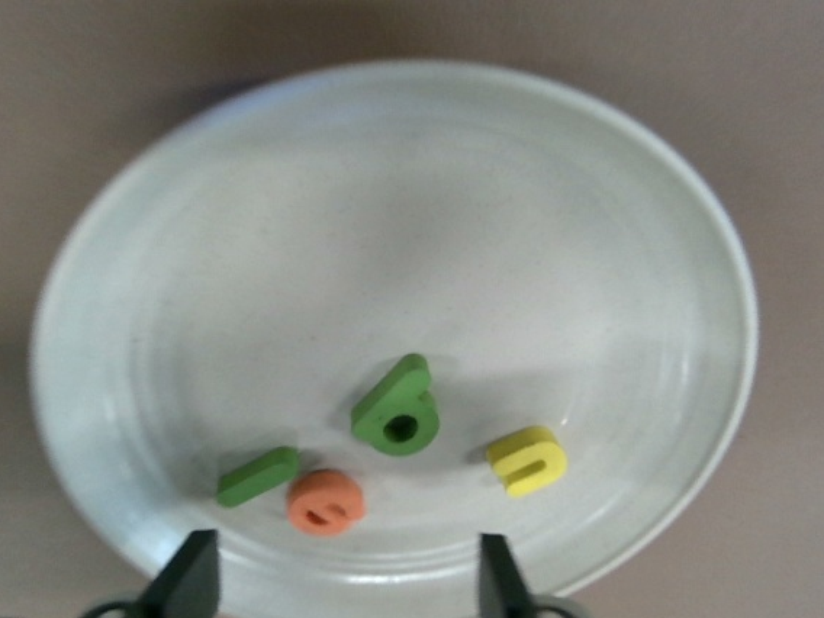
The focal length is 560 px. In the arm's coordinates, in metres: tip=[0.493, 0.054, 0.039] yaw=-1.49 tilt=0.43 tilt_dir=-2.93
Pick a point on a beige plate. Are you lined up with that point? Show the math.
Beige plate: at (386, 189)
Going straight down, the gripper lands at: (351, 467)
Offset right in the picture ≈ 0.013 m
Offset up in the picture ≈ 0.096 m
Picture right, in the arm's axes = (cos(yaw), sin(yaw)) = (cos(-1.49), sin(-1.49)) = (0.081, -0.997)
Picture up, in the arm's axes = (-sin(yaw), cos(yaw)) = (0.997, 0.081)
Move = offset right × picture right + offset up × picture up = 0.013 × (0.081, -0.997) + 0.096 × (0.997, 0.081) = (0.097, -0.005) m
New position = tip + move = (0.493, 0.054) + (0.097, -0.005) = (0.590, 0.049) m
Distance to move = √(0.097² + (-0.005)²) = 0.097 m
Lined up (within 0.02 m)? 0.097 ≥ 0.02, so no
